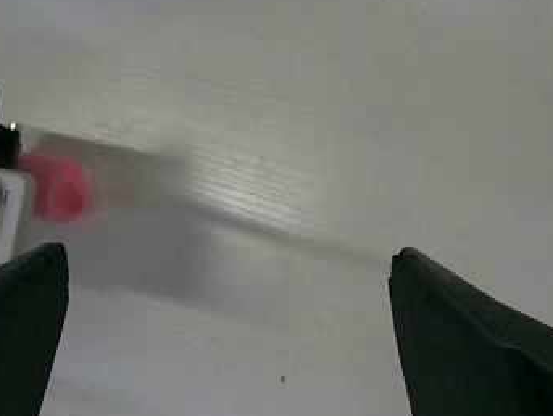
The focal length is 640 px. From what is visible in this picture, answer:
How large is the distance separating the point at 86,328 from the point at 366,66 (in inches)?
9.57

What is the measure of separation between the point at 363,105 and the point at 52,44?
0.22 m

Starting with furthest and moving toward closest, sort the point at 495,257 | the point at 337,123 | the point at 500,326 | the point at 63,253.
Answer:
the point at 337,123, the point at 495,257, the point at 63,253, the point at 500,326

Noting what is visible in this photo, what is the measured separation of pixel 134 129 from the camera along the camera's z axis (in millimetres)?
413

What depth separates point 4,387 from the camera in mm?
112

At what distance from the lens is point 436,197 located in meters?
0.37

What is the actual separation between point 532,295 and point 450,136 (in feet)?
0.33

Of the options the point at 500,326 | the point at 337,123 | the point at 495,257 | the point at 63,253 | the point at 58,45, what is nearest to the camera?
the point at 500,326

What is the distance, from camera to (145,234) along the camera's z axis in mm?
405

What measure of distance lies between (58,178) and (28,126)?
4.8cm

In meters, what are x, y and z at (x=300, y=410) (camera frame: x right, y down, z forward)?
(0.014, 0.118, 0.377)

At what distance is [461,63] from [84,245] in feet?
0.86

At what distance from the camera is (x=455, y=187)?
370 millimetres

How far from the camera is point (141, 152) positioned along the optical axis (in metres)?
0.41

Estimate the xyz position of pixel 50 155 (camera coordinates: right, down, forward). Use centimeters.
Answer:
(-15.3, -3.6, 42.2)

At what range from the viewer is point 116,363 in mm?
402

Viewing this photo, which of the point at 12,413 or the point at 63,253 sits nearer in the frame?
the point at 12,413

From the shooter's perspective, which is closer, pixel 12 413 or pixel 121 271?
pixel 12 413

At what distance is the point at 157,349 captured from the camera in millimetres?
397

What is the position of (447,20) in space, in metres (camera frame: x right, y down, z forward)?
(0.103, -0.113, 0.379)

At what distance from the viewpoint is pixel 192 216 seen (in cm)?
40.0

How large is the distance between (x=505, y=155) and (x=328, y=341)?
0.486ft

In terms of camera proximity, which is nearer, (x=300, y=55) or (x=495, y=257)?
(x=495, y=257)
